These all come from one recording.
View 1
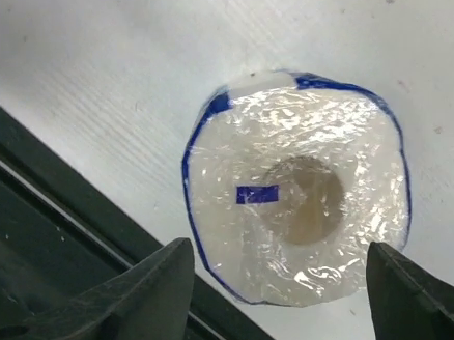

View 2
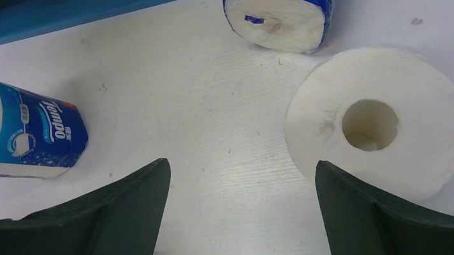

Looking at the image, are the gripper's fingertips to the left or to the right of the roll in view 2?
left
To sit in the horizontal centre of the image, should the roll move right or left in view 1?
left
